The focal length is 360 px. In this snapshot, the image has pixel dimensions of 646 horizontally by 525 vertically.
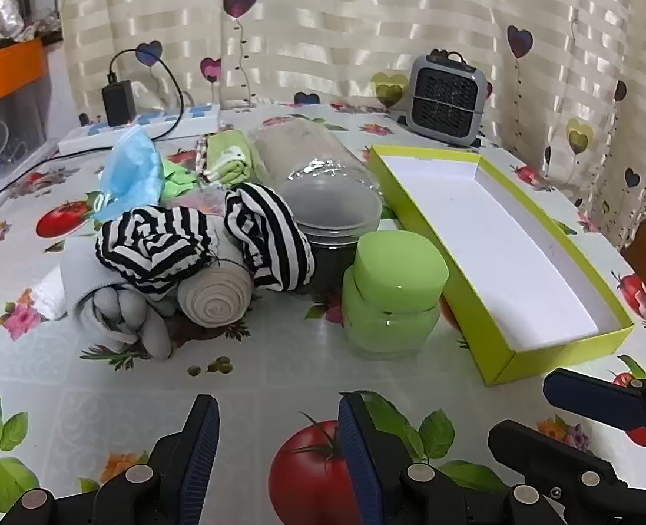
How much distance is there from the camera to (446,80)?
0.432 metres

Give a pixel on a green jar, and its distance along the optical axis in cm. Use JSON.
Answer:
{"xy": [395, 293], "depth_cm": 15.8}

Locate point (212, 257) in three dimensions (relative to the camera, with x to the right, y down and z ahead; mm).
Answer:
(-51, -3, 165)

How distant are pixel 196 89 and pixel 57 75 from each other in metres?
0.251

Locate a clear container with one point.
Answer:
(324, 187)

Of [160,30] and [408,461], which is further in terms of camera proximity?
[160,30]

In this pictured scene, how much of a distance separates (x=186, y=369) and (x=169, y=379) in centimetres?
1.1

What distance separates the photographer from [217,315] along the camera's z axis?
17.3 centimetres

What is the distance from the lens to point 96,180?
334 mm

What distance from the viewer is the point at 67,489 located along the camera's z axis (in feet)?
0.360

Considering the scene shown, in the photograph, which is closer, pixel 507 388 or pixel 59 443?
pixel 59 443

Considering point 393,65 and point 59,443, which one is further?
point 393,65

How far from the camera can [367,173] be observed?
0.816 feet

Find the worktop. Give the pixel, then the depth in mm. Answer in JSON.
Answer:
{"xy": [136, 399], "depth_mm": 154}

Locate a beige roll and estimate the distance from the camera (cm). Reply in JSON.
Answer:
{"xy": [215, 296], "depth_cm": 16.7}

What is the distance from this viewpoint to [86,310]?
0.488 feet

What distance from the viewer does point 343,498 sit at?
129 mm

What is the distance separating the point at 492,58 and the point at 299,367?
0.633 meters

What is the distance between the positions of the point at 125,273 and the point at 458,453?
18.1 centimetres

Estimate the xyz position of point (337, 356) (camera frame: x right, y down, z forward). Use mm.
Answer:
(8, 50, 188)

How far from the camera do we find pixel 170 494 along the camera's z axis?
0.063m
